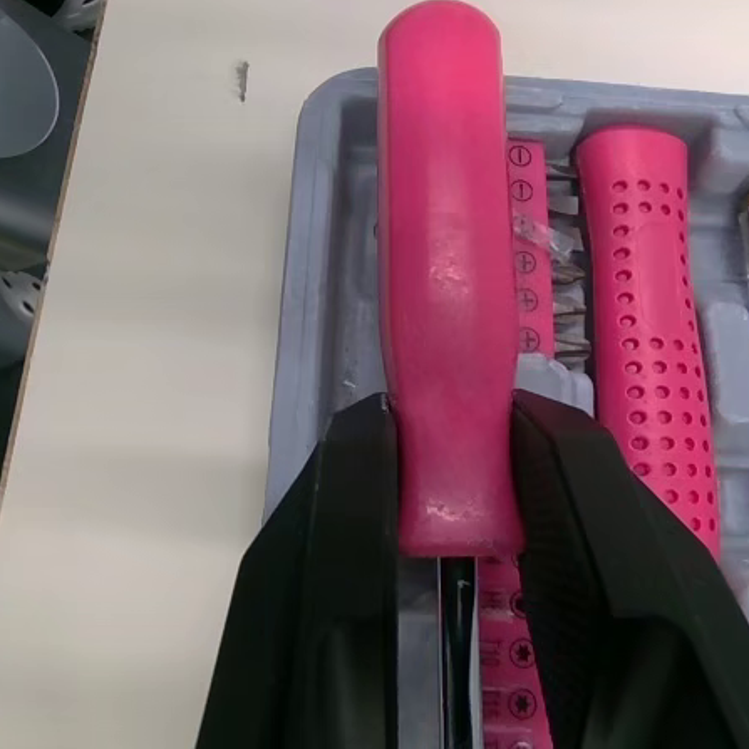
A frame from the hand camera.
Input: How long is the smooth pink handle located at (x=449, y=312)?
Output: around 0.082 meters
